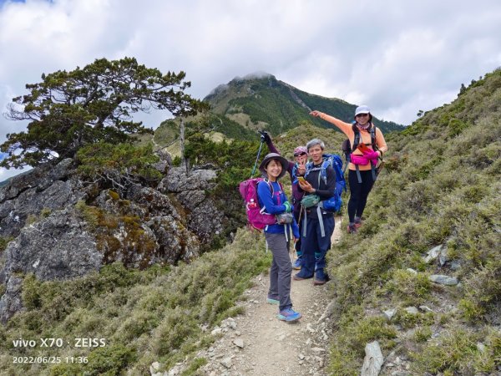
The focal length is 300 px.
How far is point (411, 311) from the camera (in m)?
3.975
